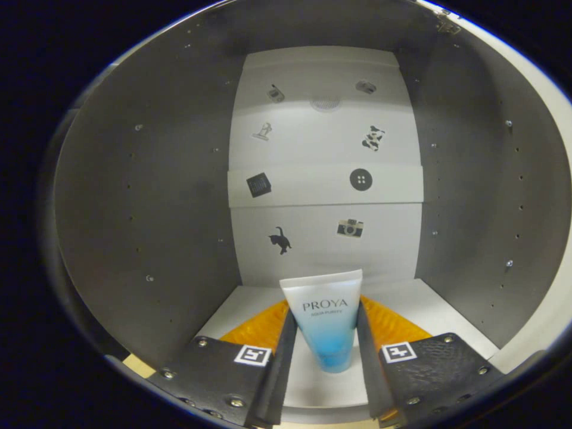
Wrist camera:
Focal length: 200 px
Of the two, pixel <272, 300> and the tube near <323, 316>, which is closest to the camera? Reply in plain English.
Of pixel <272, 300> and the tube near <323, 316>, the lower depth value goes to the tube near <323, 316>.
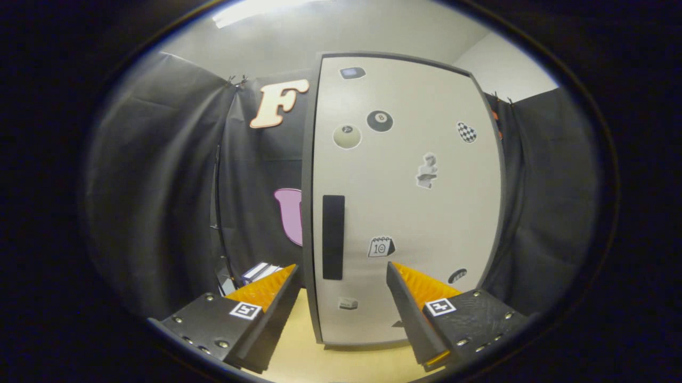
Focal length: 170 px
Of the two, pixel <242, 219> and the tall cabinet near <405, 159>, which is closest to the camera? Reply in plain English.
Of pixel <242, 219> and the tall cabinet near <405, 159>, the lower depth value goes to the tall cabinet near <405, 159>.
